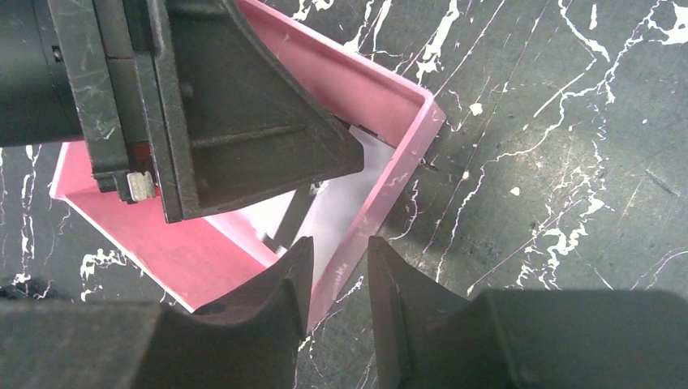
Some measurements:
Q: Align with the pink holder at (x=201, y=255): left or right?
A: left
Q: What's the depth to the pink holder at (x=201, y=255) in cm? Leave out the unit.
A: 22
